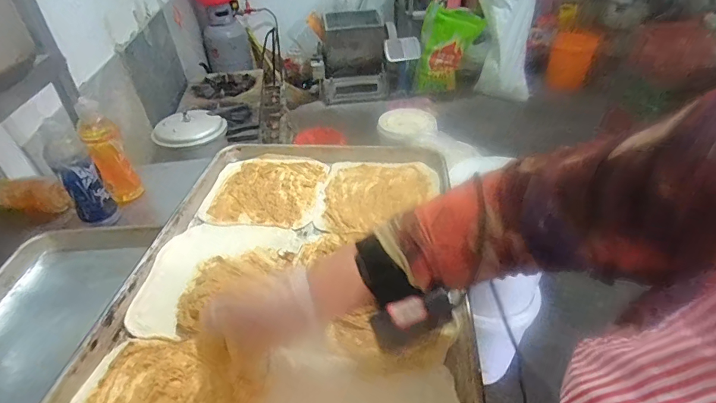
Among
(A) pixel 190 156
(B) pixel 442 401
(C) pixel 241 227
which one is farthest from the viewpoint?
(A) pixel 190 156

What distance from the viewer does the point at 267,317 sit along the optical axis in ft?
1.150

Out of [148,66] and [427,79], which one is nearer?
[148,66]

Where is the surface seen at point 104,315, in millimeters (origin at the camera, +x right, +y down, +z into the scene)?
(-281, 127, 451)

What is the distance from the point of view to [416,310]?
333mm

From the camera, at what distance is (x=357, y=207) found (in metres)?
0.621

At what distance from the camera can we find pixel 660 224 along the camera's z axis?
22.5 cm

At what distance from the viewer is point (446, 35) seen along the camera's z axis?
2.636 metres

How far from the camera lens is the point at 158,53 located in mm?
2069

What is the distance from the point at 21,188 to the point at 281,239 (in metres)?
0.647

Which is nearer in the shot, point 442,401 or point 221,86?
point 442,401

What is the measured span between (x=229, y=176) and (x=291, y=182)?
0.371 feet

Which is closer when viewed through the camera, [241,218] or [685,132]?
[685,132]

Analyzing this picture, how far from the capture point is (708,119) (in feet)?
0.685

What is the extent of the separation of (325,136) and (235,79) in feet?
2.204

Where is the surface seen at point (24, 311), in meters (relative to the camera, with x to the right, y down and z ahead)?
(-0.440, 0.145, 0.537)

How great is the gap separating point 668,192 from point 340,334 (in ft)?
1.085

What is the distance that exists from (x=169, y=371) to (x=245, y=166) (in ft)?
1.267

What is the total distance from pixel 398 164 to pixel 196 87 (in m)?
1.920

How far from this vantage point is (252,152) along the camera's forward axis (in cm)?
74.1

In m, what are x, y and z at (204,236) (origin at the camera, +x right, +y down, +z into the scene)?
(-0.220, 0.051, 0.585)

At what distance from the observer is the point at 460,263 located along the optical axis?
0.349 m

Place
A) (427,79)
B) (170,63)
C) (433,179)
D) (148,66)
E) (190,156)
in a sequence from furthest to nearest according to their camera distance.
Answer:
(427,79), (170,63), (148,66), (190,156), (433,179)
